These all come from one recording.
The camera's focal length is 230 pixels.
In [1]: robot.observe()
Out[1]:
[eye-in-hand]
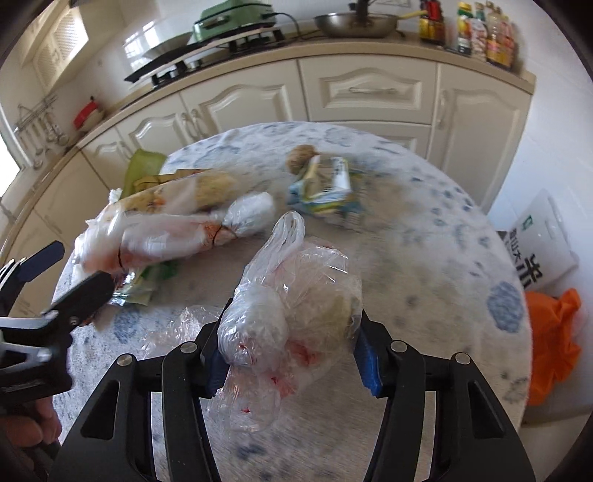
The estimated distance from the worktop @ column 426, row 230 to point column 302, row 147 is 13.7 cm.
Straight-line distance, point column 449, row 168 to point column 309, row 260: 85.1 cm.
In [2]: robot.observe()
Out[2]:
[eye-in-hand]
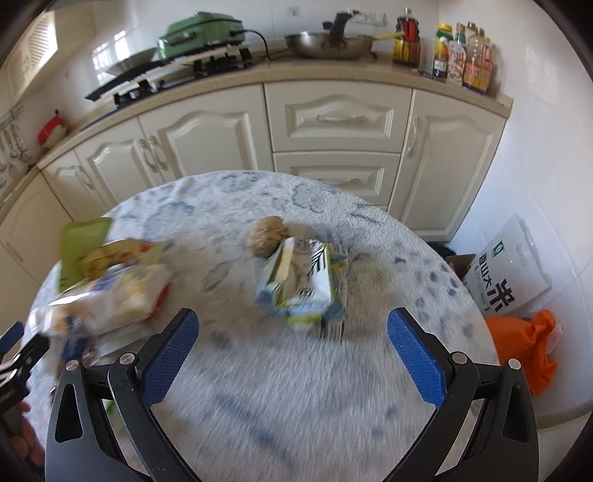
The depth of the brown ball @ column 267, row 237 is 17.7 cm.
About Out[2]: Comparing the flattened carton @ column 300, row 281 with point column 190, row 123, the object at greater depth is point column 190, row 123.
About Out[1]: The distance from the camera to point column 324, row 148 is 24.0 cm.
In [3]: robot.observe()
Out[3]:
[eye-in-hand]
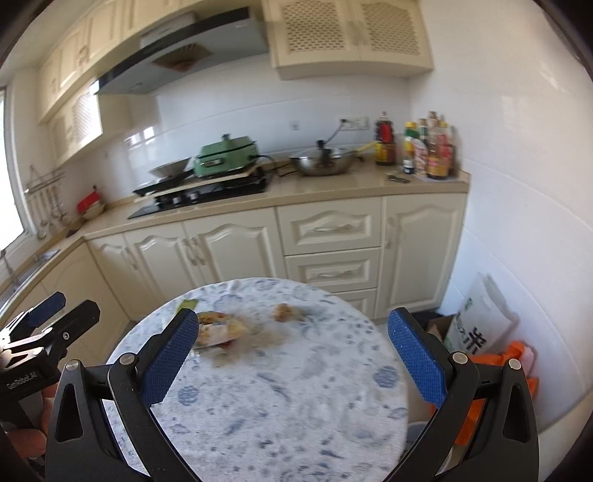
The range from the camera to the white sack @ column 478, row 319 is 57.6 cm.
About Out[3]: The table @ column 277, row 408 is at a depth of 26.2 cm.
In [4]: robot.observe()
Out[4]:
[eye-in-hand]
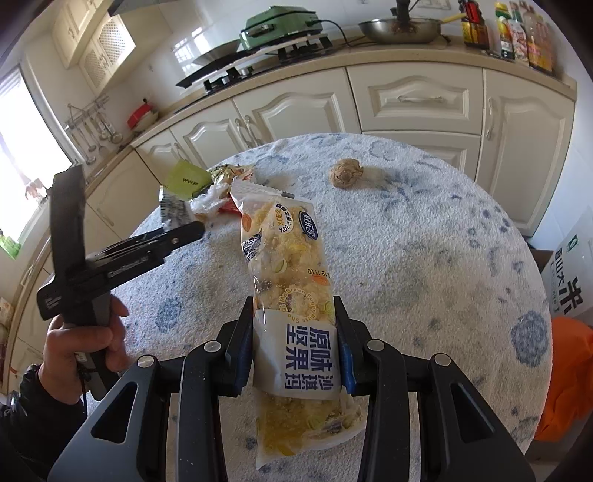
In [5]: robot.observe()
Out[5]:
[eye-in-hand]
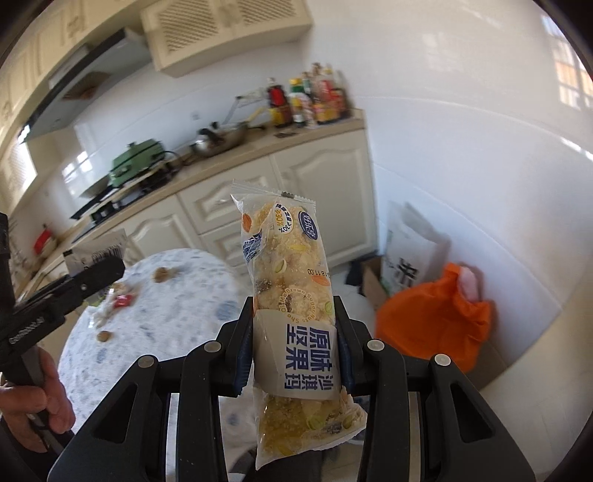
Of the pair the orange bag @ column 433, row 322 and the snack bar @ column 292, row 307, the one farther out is the orange bag.
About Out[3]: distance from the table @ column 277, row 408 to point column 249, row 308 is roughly 22.6 cm
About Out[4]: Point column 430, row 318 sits 12.1 cm from the camera.
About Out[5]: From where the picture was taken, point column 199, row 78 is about 100.3 cm away.
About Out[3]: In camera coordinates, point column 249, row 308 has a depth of 45.5 cm.
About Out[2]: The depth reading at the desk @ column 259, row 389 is 12.6 cm.
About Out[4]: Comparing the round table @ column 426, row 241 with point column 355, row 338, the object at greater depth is the round table @ column 426, row 241.
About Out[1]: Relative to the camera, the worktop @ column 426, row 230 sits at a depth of 15.6 cm.
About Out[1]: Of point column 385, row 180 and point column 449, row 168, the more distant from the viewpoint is point column 449, row 168.
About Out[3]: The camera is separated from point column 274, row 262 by 95.8 cm.
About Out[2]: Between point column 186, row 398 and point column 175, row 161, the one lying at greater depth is point column 175, row 161.
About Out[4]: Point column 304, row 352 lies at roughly 8.5 cm from the camera.
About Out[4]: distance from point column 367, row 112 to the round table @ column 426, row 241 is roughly 58.4 cm
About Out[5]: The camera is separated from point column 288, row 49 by 100.2 cm.
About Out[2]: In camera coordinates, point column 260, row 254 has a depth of 18.4 cm.
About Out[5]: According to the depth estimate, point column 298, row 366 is 8.0 cm from the camera.
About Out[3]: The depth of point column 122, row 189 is 140.9 cm.
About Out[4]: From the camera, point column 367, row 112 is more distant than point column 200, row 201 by 30.9 cm.
